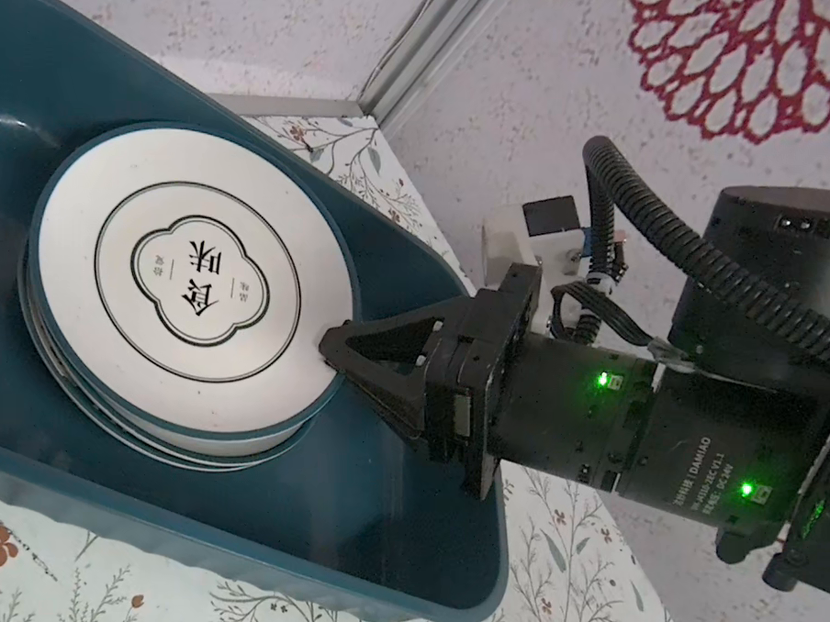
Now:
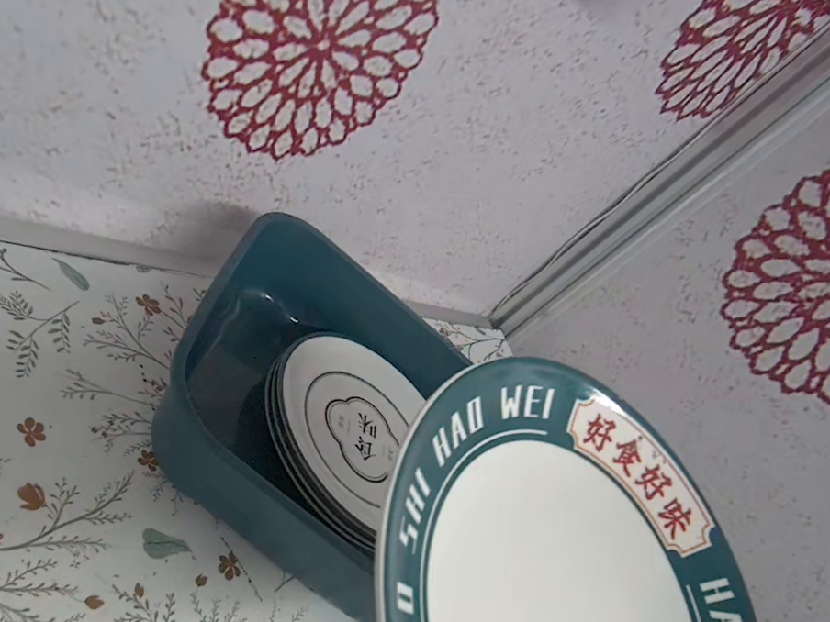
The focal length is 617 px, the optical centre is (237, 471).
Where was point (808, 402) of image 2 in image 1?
[732, 146]
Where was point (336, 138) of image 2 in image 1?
out of view
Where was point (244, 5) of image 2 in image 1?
out of view
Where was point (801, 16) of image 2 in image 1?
out of view
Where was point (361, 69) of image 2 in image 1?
out of view
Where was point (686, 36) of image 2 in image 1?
out of view
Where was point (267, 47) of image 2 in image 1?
out of view
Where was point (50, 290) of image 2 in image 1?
out of view
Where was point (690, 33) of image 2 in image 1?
out of view
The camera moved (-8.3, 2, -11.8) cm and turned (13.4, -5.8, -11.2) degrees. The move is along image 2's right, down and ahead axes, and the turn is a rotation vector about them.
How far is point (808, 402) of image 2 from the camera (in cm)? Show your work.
In image 1: (732, 146)
Lens distortion: small, but non-square pixels can throw off triangulation
Depth by eye ≈ 58.7 cm
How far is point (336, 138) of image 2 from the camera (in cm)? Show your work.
In image 1: out of view, so can't triangulate
Depth by eye ≈ 49.6 cm
